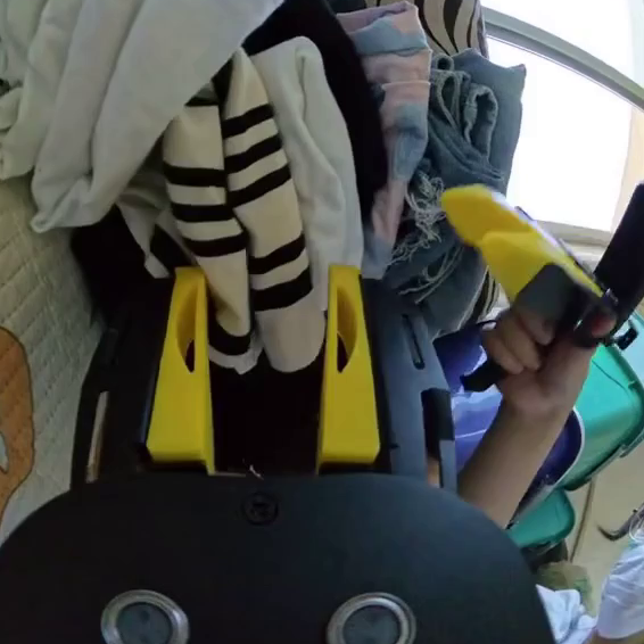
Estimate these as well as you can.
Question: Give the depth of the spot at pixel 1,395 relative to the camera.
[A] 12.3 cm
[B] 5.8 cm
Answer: A

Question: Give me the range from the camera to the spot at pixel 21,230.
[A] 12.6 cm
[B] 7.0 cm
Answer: A

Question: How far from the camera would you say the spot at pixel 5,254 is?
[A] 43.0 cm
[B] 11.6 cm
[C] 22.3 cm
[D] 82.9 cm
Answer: B

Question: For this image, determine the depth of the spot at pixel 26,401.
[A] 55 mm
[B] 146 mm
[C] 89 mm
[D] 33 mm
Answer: B

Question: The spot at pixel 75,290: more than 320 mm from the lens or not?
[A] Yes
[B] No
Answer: B

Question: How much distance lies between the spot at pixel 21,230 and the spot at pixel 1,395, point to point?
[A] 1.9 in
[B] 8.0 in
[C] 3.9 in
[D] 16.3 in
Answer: C

